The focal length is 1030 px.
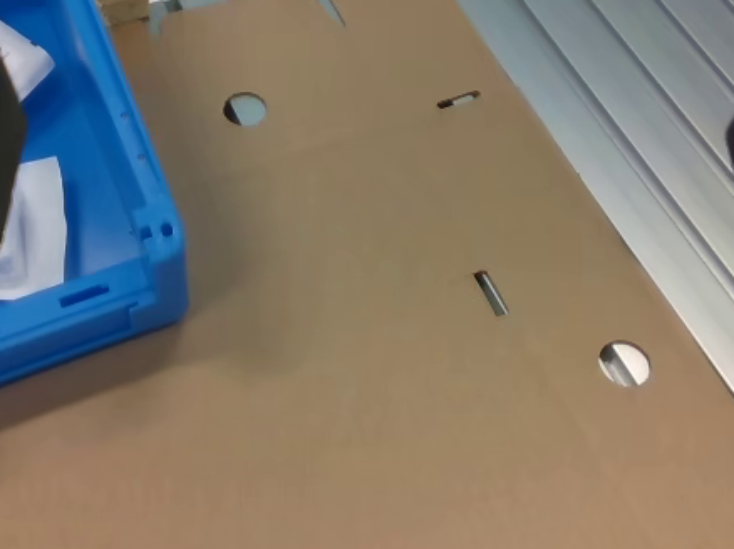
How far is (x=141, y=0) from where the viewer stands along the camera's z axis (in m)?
0.608

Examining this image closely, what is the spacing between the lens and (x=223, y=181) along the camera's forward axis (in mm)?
558

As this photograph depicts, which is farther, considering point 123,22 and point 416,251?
point 123,22

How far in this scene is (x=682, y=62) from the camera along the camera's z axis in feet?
2.049

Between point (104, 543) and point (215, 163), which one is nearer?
point (104, 543)

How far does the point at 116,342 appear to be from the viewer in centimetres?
49.7

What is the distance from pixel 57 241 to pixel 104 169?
5.2cm

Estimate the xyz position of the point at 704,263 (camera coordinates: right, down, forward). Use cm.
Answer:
(17.6, -0.6, 54.7)

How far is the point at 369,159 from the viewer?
1.875ft

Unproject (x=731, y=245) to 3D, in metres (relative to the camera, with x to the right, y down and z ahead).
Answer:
(0.192, -0.016, 0.555)

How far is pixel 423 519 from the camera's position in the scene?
1.527ft

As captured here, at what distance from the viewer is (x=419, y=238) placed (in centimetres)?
54.5

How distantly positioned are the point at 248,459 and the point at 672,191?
0.274m

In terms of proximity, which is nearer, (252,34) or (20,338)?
(20,338)

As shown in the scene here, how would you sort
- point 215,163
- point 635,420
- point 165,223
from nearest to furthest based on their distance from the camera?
point 165,223 → point 635,420 → point 215,163

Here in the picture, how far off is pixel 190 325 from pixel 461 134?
0.191 m

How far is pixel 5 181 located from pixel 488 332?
0.416 m

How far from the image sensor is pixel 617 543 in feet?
1.525

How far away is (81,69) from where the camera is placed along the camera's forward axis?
0.484m

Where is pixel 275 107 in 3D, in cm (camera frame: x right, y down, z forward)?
(-5.2, -9.6, 58.8)

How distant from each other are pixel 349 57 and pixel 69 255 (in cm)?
20.9

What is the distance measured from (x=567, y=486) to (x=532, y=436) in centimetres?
2.8

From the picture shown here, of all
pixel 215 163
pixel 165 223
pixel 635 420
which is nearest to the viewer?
pixel 165 223
